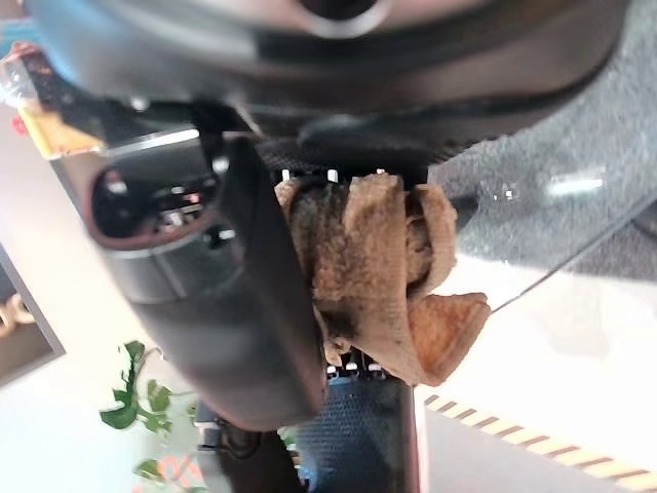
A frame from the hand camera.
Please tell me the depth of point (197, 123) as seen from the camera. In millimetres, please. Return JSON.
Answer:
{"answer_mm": 55}
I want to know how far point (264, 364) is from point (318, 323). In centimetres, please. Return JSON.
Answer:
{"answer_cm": 2.1}
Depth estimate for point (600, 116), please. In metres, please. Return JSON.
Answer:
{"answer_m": 0.435}
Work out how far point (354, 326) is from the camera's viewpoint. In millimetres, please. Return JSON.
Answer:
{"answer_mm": 92}
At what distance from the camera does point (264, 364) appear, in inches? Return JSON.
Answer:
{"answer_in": 3.1}
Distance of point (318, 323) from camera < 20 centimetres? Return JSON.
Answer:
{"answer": true}
